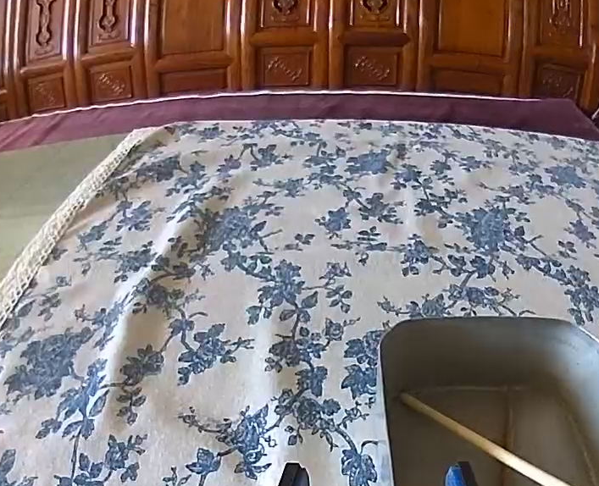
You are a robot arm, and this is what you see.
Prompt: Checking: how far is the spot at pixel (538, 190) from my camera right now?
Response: Roughly 20.4 in.

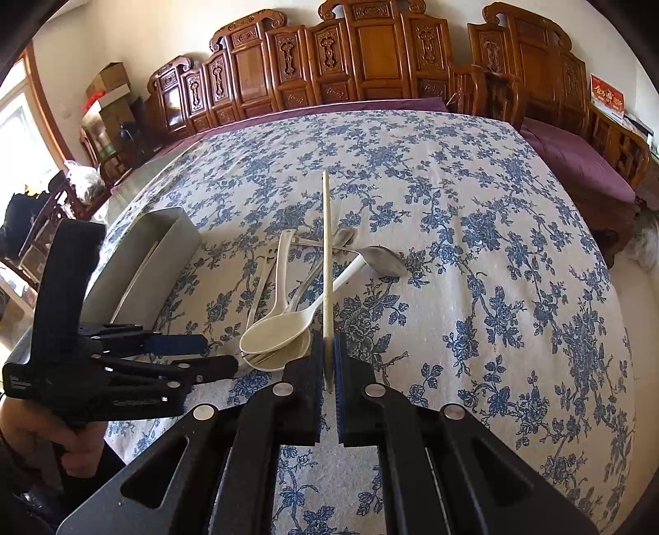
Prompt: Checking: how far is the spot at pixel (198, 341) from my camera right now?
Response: Roughly 8.1 in.

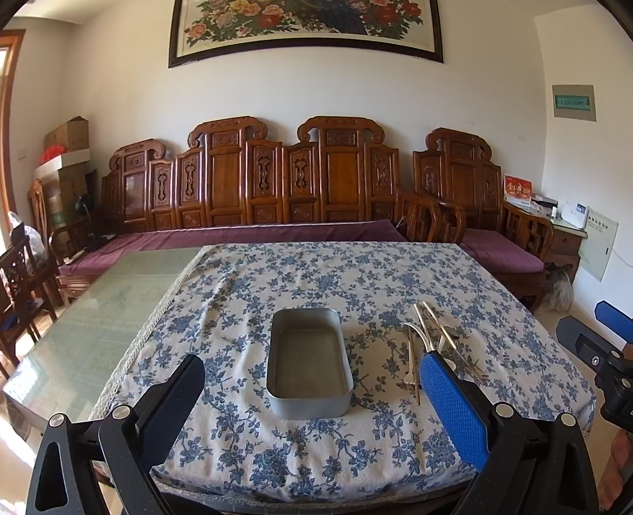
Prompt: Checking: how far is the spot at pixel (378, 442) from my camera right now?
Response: Roughly 11.5 in.

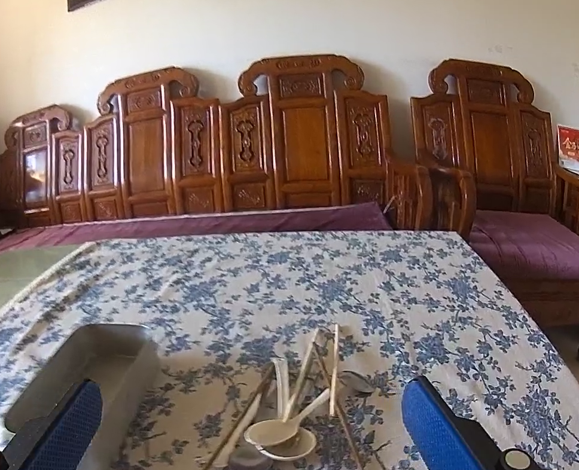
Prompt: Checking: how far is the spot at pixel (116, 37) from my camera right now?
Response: Roughly 57.6 in.

